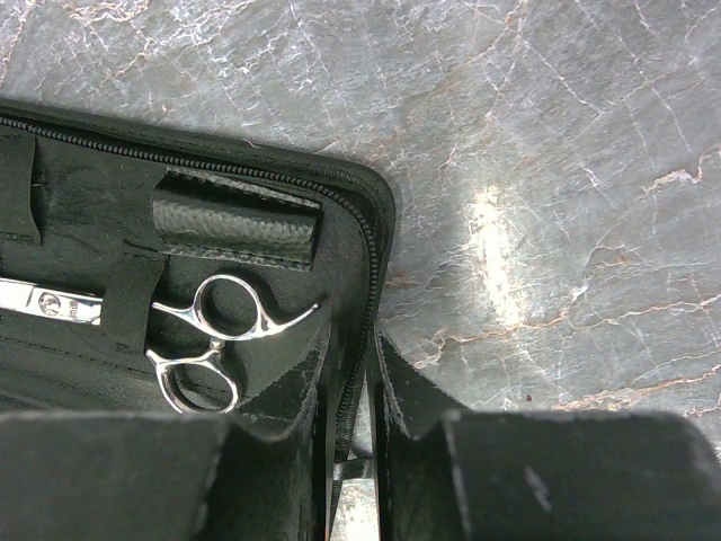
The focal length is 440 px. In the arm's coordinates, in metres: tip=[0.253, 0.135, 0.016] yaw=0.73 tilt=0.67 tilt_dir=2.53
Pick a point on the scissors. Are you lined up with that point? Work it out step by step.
Scissors: pixel (26, 298)
Spot straight below the gripper: (353, 332)
Gap right in the image ≈ -0.122 m
Gap up in the image ≈ 0.008 m
Image right, in the arm's axes = (cos(yaw), sin(yaw)) = (cos(0.73), sin(0.73)) = (0.745, 0.667)
Image up, in the arm's axes = (-sin(yaw), cos(yaw)) = (-0.667, 0.745)
Move = gap right × image right + gap up × image up = -0.122 × (0.745, 0.667) + 0.008 × (-0.667, 0.745) = (-0.096, -0.075) m
Goal = tip + move = (0.253, 0.135) + (-0.096, -0.075) = (0.157, 0.060) m
Distance to move = √((-0.096)² + (-0.075)²) = 0.122 m
Lined up (within 0.02 m)? 0.122 ≥ 0.02, so no
